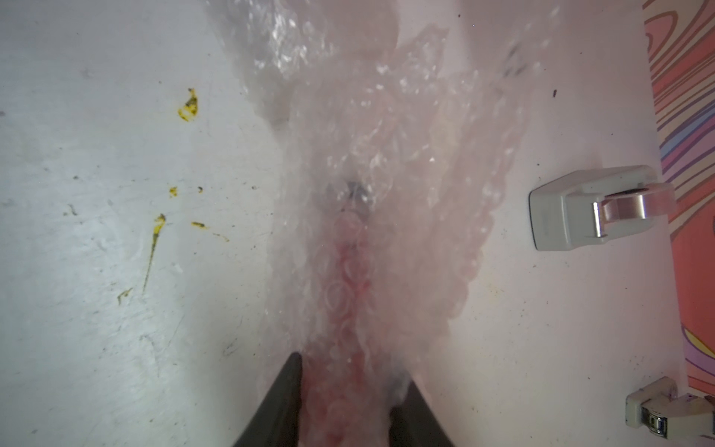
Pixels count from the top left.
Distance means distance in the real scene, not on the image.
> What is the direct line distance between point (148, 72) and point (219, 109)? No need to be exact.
29mm
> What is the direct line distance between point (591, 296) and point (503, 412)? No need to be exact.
173mm
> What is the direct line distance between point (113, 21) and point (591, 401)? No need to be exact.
484mm
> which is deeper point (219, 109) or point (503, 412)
point (503, 412)
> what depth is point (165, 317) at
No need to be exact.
109mm
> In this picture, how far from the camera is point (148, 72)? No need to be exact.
106mm
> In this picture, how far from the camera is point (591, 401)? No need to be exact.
278mm
